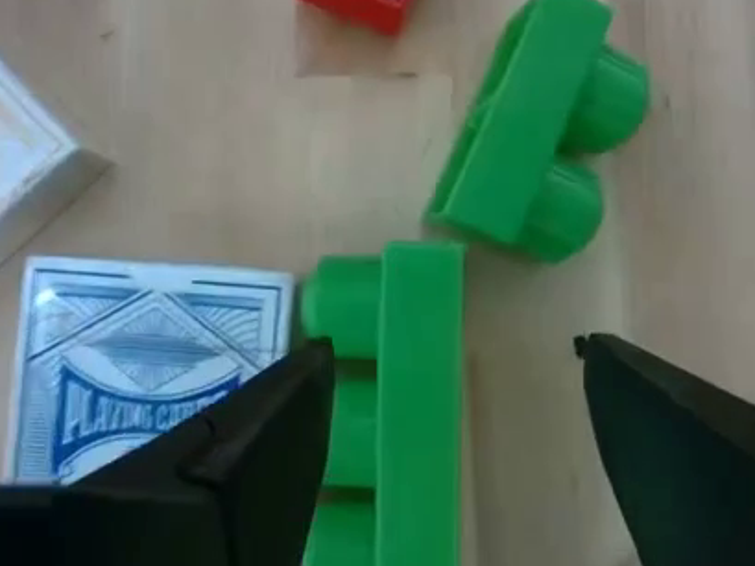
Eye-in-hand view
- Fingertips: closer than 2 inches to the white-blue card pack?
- no
